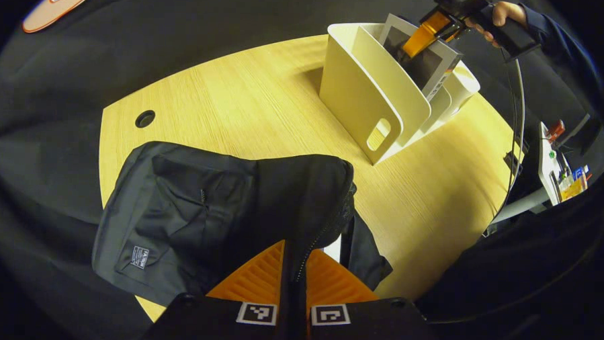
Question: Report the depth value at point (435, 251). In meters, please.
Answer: 0.327 m.

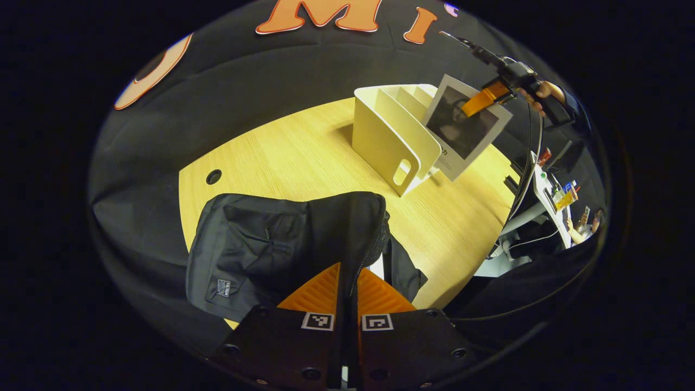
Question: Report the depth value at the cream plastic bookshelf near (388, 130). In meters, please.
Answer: 0.304 m.

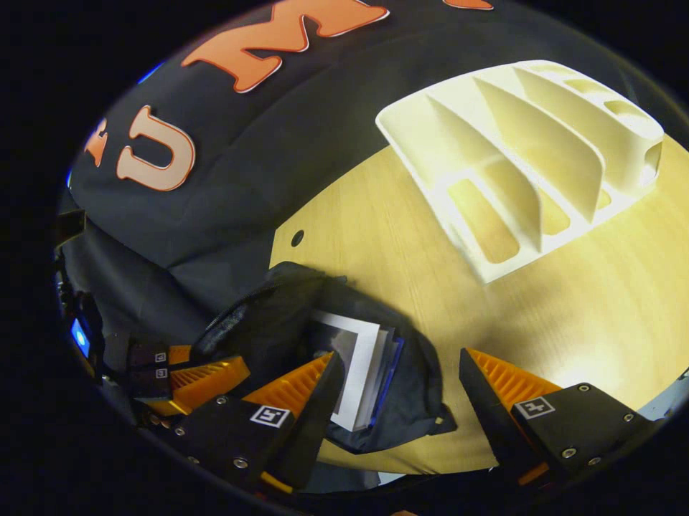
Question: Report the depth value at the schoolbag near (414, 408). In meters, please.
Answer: 0.207 m.

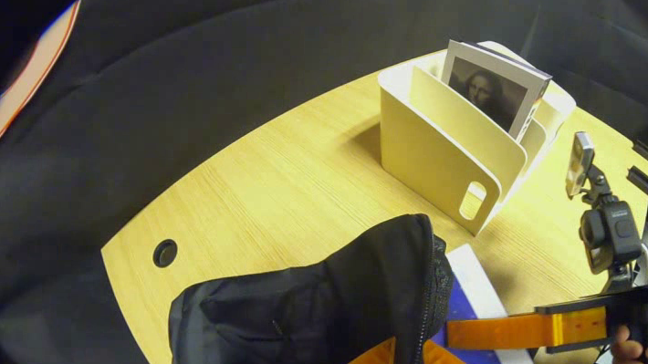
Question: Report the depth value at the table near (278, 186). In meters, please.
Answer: 0.515 m.

